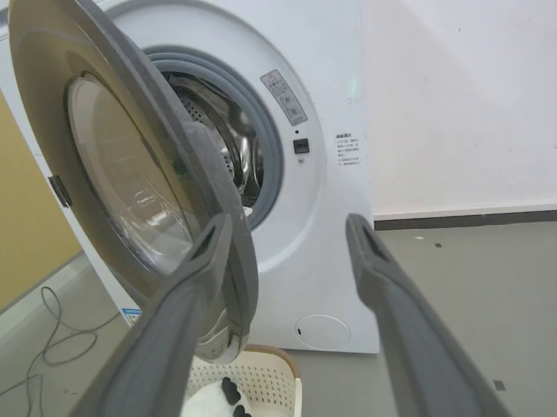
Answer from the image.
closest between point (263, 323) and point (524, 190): point (263, 323)
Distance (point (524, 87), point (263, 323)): 36.3 in
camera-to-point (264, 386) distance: 21.1 in
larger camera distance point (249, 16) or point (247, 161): point (247, 161)
